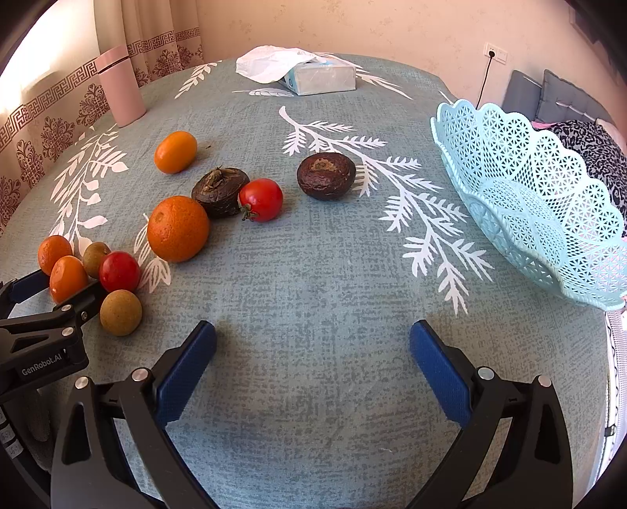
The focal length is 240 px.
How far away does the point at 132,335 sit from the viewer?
10.6 cm

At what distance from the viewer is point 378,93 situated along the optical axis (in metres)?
0.283

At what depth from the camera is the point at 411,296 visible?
121 millimetres

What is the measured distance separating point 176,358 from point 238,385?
0.117ft

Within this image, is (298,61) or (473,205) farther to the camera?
(298,61)

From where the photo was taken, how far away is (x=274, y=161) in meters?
0.187

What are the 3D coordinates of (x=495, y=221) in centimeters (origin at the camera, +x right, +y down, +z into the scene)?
(8.5, -1.6, 8.7)

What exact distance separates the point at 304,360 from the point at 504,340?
115 mm

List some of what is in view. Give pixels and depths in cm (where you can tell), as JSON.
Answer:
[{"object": "light-blue lattice basket", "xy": [521, 188]}, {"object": "grey-green leaf-print cloth", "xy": [313, 274], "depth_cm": 12.9}]

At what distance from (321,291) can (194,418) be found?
0.301 ft

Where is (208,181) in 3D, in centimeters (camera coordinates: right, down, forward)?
(-6.6, -4.8, 14.1)

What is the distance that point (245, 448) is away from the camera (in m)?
0.077

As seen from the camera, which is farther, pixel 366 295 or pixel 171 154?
pixel 171 154

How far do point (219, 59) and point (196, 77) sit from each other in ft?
2.595

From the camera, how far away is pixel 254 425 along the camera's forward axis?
0.276 ft

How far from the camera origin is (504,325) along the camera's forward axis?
4.14 inches

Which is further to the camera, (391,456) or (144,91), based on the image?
(144,91)

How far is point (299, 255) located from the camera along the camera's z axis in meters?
0.136
